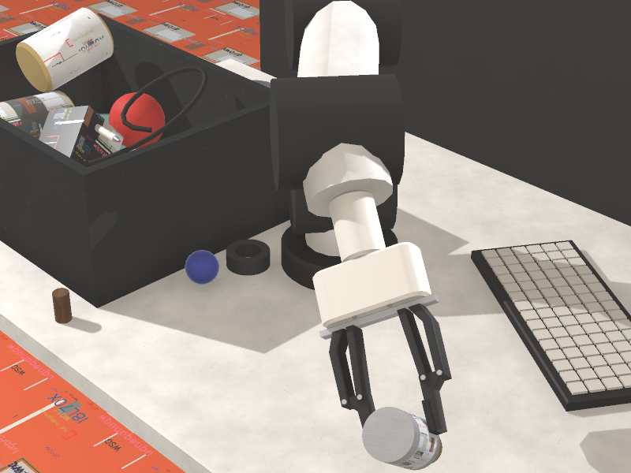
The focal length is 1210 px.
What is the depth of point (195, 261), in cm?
139.0
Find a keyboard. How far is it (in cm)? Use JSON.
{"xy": [564, 320], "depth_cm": 132.3}
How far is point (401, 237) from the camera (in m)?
1.51
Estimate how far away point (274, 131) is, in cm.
113.5
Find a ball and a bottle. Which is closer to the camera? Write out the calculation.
Ball: pixel (202, 266), depth ≈ 138.8 cm
Bottle: pixel (400, 439), depth ≈ 98.4 cm
Comparison: 98.4 < 138.8
Closer: bottle
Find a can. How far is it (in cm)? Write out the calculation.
Location: (65, 50)
Opposite edges: (23, 74), (105, 25)
Size in the image = sqrt((105 - 23)^2 + (74 - 25)^2) = 96 px
True size ≈ 12.6 cm
Depth = focal length * true size / size in the image = 1210 * 12.6 / 96 = 158.8 cm
